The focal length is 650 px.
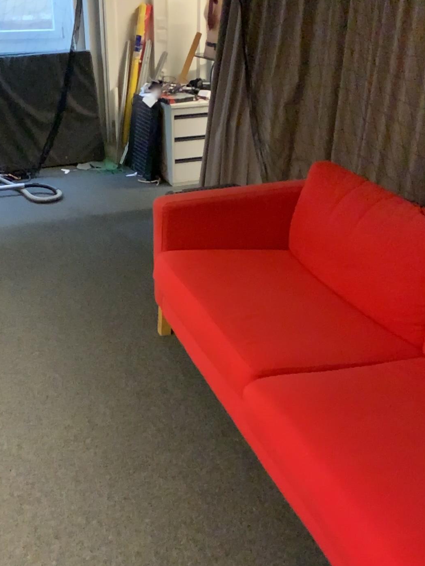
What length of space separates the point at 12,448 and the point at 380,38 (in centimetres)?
223

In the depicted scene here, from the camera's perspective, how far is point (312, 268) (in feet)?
8.49

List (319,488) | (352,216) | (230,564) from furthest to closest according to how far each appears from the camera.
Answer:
1. (352,216)
2. (230,564)
3. (319,488)

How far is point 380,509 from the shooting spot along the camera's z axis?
1.40 metres

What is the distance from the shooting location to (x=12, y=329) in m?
2.91

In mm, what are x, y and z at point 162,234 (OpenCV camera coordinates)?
(-201, -197, 2624)

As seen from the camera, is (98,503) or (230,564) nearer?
(230,564)

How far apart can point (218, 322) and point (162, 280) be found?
1.47 feet

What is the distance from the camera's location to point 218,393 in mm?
2087

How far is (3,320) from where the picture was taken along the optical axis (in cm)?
298

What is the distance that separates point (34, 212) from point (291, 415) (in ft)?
10.2

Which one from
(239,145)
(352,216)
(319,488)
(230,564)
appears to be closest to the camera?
(319,488)

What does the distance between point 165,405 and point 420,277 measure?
1.02 metres

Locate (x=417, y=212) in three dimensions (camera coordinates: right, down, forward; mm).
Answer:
(707, -243, 2284)

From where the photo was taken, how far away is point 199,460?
215cm

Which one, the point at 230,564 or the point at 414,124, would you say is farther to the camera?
the point at 414,124

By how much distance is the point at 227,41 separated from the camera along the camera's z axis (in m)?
3.81

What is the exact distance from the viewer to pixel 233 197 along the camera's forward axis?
269 cm

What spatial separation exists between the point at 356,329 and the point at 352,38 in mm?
1506

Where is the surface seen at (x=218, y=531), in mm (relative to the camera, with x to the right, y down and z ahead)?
(16, 717, 1877)

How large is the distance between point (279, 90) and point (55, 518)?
2465mm

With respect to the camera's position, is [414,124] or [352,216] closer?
[352,216]

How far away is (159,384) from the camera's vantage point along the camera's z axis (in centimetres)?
255
